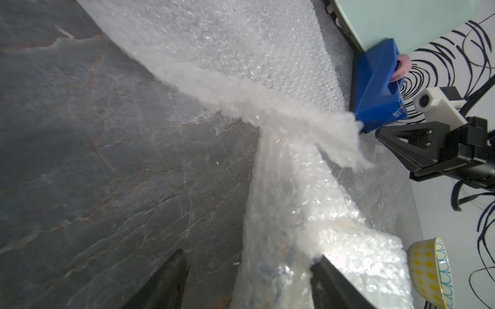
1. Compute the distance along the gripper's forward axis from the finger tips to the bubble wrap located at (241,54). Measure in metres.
About 0.111 meters.
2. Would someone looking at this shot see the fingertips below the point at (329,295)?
No.
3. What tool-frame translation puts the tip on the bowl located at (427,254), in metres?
Right by 0.316 meters / down by 0.192 meters / forward by 0.132 meters.
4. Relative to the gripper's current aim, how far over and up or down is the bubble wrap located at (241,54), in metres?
Left by 0.004 meters / up by 0.094 meters.
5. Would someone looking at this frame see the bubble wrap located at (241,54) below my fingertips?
No.
